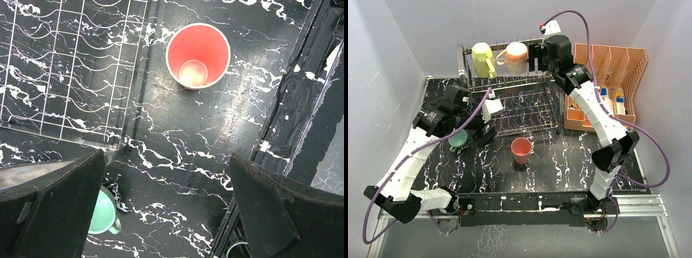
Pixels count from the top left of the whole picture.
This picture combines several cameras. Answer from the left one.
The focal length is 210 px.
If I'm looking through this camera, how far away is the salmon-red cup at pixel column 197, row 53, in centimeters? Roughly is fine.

37

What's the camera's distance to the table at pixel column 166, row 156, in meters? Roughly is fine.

0.43

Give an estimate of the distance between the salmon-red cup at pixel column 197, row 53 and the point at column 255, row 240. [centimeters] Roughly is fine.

33

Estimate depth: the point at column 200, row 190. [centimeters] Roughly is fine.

43

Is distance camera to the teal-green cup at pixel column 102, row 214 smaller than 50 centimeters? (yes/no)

yes

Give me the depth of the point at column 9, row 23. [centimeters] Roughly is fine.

43

